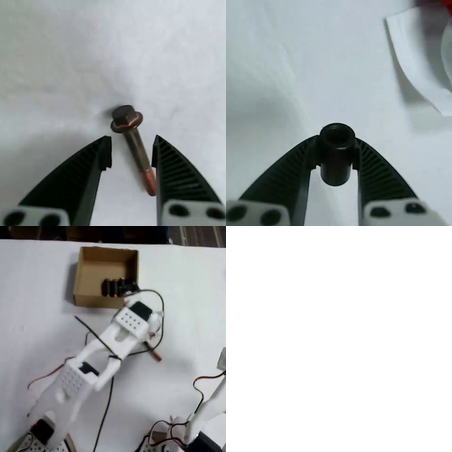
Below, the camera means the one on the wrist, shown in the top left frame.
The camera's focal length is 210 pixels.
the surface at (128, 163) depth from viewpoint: 157 mm
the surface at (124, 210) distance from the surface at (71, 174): 91 mm
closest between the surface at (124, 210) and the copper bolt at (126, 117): The copper bolt at (126, 117)
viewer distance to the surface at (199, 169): 166 mm
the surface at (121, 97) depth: 141 mm
